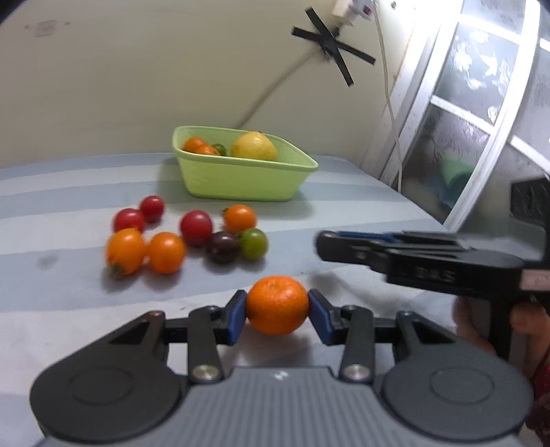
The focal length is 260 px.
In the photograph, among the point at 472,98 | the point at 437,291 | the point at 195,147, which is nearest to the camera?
the point at 437,291

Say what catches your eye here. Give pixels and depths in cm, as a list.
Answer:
- mandarin (277, 310): 13.5 cm

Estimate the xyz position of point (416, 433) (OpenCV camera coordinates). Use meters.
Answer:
(0.029, 0.042, 0.037)

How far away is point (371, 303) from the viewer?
218 mm

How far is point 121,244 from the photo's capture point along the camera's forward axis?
0.16 metres

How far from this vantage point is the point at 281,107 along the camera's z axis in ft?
1.54

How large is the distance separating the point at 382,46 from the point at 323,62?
0.14 metres

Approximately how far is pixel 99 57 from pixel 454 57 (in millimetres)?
788

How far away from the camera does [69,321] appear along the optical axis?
0.12m

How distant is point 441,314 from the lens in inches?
9.12

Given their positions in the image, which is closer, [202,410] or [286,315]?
[202,410]

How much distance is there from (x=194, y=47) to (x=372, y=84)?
439mm

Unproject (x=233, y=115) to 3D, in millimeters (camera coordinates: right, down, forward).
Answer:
(-87, -223, 431)

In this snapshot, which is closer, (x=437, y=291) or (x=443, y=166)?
(x=437, y=291)

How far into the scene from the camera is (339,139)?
0.60 metres

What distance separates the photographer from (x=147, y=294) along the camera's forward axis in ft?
0.53

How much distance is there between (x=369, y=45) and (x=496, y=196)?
0.45 m

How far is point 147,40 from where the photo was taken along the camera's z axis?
26.4 centimetres
